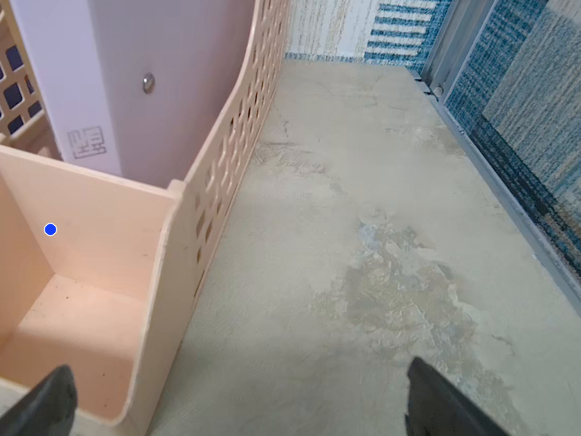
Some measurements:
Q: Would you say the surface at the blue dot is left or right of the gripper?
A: left
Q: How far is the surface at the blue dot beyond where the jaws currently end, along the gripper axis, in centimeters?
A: about 7.9 cm
